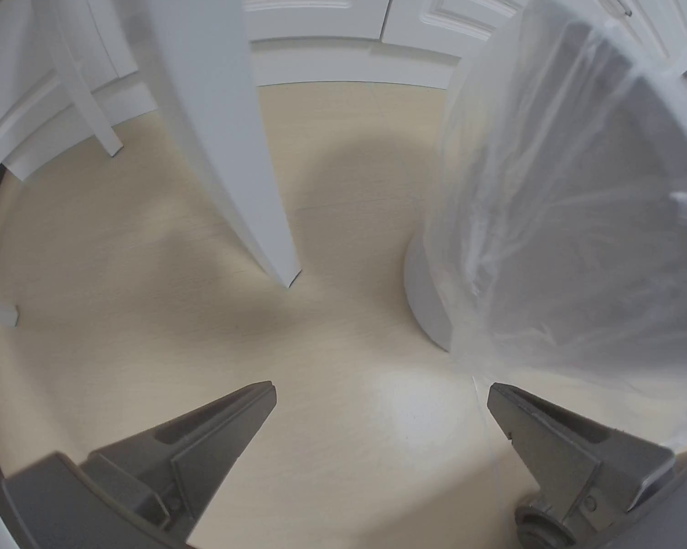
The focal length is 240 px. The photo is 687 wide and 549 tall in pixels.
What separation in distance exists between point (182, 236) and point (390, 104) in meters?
0.369

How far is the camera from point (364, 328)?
0.237m

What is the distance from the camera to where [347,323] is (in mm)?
238

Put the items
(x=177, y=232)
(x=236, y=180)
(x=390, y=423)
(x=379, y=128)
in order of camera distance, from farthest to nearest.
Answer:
(x=379, y=128), (x=177, y=232), (x=390, y=423), (x=236, y=180)

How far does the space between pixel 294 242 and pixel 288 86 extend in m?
0.291

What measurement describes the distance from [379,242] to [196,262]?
205mm

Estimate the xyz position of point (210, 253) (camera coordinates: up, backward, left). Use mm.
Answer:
(23, -246, 147)

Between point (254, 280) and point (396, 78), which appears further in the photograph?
point (396, 78)

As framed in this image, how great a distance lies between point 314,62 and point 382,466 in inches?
21.69

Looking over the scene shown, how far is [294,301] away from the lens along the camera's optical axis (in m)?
0.239

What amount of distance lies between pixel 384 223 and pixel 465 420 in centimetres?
24.9

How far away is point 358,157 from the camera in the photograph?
298mm

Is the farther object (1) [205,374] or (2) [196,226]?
(2) [196,226]

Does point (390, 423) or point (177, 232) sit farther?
point (177, 232)

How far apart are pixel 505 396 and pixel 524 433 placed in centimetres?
1.7

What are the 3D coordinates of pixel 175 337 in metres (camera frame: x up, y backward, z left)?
(-0.065, -0.218, 0.177)

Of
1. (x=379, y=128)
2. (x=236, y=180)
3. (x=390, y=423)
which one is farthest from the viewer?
(x=379, y=128)

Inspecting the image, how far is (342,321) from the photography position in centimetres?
23.8

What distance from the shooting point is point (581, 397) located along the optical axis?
0.729ft

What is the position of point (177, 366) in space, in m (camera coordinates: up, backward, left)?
(-0.093, -0.211, 0.173)

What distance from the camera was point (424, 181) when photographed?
0.297m

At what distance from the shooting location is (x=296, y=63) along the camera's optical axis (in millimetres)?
296

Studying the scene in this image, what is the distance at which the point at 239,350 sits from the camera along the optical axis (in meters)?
0.222
